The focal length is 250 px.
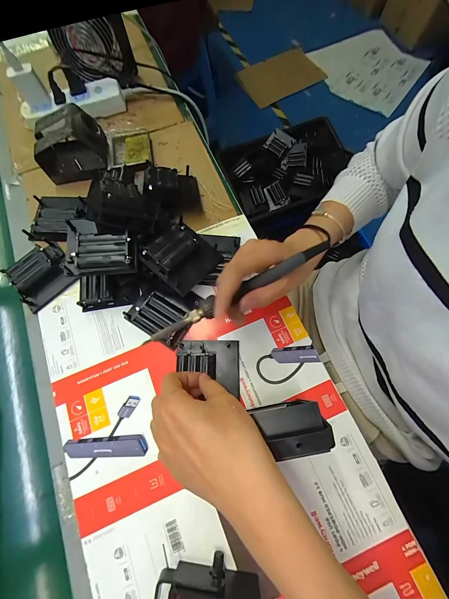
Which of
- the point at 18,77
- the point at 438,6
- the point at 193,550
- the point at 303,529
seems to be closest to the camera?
the point at 303,529

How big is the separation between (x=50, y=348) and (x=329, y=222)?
1.300 ft

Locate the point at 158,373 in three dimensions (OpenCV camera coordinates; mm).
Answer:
(-81, 91, 312)

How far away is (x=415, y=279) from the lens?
218 millimetres

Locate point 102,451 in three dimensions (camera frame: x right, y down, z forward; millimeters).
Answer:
(-139, 173, 289)

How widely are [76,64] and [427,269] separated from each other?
0.63 meters

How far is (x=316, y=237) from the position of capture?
0.28 meters

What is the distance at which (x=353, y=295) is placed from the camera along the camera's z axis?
1.179 ft

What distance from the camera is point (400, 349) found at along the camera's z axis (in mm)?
243

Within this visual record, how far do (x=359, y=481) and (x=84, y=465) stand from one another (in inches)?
11.89

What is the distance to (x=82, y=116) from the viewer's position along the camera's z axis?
13.78 inches

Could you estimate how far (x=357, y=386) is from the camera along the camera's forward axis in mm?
341

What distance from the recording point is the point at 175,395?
0.21 m

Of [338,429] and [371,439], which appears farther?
[371,439]

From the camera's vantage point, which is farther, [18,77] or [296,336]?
[18,77]

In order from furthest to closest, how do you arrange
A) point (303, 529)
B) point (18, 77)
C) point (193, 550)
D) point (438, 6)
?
point (438, 6)
point (18, 77)
point (193, 550)
point (303, 529)

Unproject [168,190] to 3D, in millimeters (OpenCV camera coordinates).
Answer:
(-74, -145, 335)

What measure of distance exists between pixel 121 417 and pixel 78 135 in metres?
0.38

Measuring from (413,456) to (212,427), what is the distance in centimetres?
33.2

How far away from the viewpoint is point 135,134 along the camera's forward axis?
0.41 metres

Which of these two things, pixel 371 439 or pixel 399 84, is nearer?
pixel 371 439

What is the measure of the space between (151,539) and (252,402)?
6.79 inches

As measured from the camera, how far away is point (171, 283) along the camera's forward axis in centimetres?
30.7
